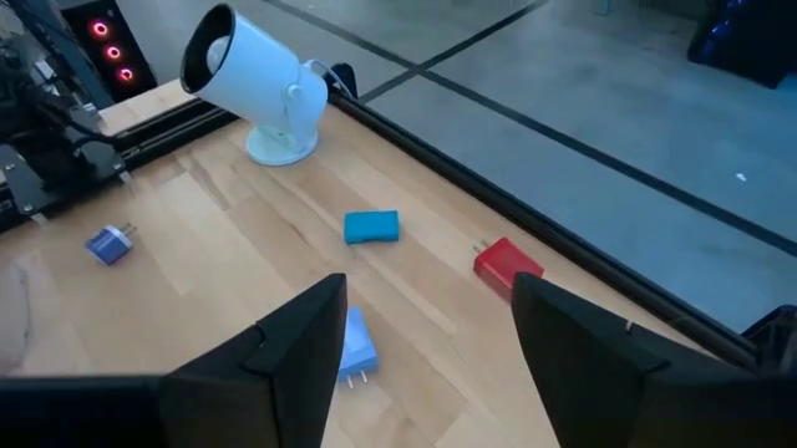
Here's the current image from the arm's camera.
### The red block: left or right of the hand?
right

### Camera distance of the red block in inches? Roughly is fine.
16

